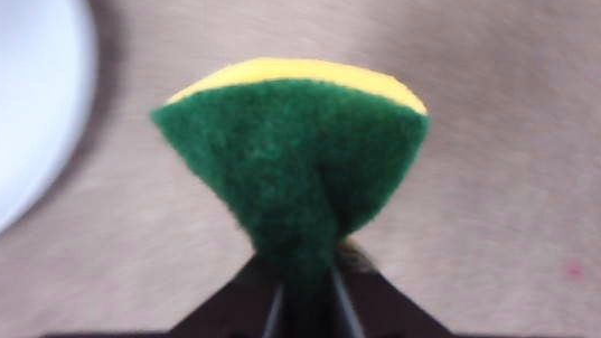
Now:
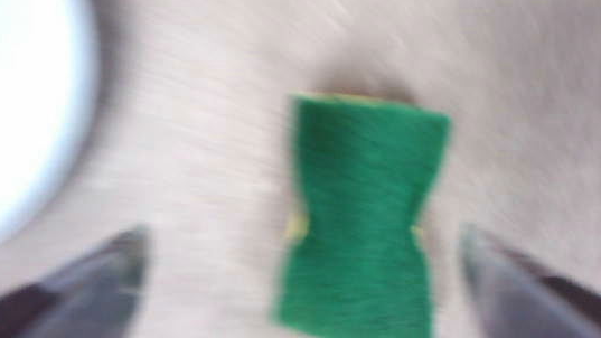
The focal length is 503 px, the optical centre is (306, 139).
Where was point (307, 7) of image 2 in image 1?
[282, 28]
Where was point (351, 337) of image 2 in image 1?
on the gripper
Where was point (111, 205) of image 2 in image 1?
[108, 203]
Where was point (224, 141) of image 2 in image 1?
hidden
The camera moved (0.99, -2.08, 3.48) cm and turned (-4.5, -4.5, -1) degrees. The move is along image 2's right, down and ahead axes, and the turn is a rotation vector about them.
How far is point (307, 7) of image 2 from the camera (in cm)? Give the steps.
Match in image 1: (282, 28)
Lens distortion: small
With the camera's turn undone = (282, 28) rotated by (4.5, 4.5, 1) degrees = (324, -14)
Shift in y = -14 - 7 = -21 px
Pixels from centre = -14 - 139 = -153 px
Depth = (focal length · move down - pixels from centre · move ahead) / shift = (503 · (-2.08) - (-153) · 3.48) / (-21) = (-1046.24 - (-532.44)) / (-21) = -513.8 / (-21) = 24.5 cm
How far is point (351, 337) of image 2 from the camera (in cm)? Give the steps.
Match in image 1: it moves with the camera, so can't triangulate
Depth ≈ 9.2 cm
